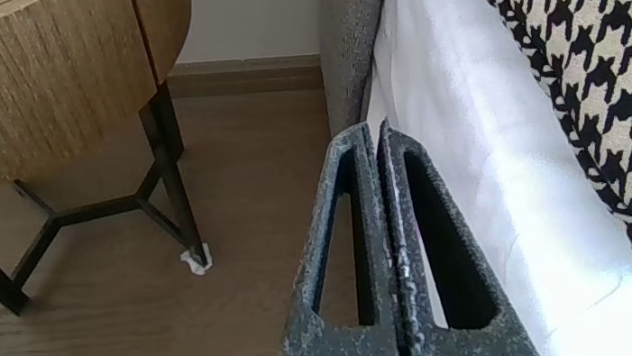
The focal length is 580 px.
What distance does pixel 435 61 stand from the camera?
1.167 ft

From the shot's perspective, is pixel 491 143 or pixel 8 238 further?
pixel 8 238

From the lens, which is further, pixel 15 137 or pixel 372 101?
pixel 372 101

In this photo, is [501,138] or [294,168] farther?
[294,168]

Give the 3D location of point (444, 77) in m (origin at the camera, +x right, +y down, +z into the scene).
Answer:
(0.075, -0.060, 0.345)

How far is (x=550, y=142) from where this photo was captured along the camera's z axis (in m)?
0.271

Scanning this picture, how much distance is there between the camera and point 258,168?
101.3 cm

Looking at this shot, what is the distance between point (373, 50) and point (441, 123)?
256 millimetres

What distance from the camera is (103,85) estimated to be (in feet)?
1.456

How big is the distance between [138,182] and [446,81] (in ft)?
2.583

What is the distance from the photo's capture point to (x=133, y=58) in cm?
45.4

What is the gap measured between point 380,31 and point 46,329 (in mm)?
654

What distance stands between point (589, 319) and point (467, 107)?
4.73 inches

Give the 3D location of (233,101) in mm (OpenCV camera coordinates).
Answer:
(-161, -146, 1108)

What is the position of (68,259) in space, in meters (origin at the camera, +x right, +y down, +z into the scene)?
(-0.392, 0.128, 0.920)

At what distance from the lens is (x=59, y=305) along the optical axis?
2.875ft

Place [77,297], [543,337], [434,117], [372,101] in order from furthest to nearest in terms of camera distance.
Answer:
[77,297]
[372,101]
[434,117]
[543,337]

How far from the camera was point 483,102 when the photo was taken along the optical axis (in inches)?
11.82

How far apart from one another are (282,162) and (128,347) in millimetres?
387

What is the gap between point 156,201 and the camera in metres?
0.936

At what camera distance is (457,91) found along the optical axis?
0.322m

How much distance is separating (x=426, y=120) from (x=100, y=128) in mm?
260

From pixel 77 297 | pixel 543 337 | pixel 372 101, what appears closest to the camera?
pixel 543 337
